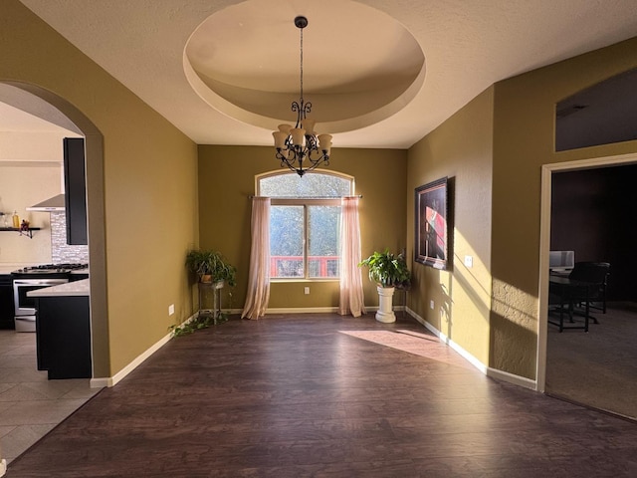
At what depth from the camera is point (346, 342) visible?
3.83 m

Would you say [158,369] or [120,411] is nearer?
[120,411]

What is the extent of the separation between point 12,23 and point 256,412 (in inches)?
122

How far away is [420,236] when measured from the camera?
450 centimetres

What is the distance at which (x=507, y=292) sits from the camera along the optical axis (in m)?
2.85

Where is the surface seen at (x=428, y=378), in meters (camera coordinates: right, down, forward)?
(1.09, 1.38, 2.89)

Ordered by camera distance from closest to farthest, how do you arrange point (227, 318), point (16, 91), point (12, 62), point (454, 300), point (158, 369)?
point (12, 62) < point (16, 91) < point (158, 369) < point (454, 300) < point (227, 318)

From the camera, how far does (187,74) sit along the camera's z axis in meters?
2.75

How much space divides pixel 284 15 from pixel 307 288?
12.6ft

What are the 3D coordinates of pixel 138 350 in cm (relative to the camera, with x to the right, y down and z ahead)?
(-196, 121, 319)

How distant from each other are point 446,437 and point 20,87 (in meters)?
3.84

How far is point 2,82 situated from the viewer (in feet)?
5.89

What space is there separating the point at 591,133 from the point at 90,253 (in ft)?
17.9

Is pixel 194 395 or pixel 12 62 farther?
pixel 194 395

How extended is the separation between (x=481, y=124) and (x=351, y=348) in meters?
2.91

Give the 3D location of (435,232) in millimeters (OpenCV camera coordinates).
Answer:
(1604, -89, 4012)

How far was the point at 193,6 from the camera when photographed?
6.21 ft

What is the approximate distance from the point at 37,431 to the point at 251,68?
3849 millimetres

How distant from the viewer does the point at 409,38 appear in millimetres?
2838

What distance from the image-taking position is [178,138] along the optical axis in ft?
13.7

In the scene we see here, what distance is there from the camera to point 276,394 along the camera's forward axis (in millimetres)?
2621

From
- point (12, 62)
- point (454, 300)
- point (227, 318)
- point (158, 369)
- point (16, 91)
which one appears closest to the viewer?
point (12, 62)

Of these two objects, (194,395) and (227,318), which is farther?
(227,318)
